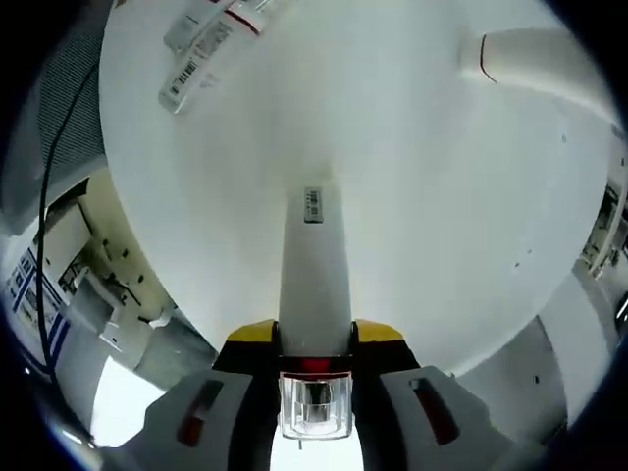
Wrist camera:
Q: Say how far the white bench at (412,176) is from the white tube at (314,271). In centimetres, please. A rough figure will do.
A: ~12cm.
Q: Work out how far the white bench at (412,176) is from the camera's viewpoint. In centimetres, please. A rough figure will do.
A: ~16cm.
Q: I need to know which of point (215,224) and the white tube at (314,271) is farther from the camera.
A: Point (215,224).
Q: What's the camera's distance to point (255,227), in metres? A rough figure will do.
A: ~0.19m.
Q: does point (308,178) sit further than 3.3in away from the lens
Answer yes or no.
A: Yes.
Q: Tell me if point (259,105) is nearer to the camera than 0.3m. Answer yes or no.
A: Yes.
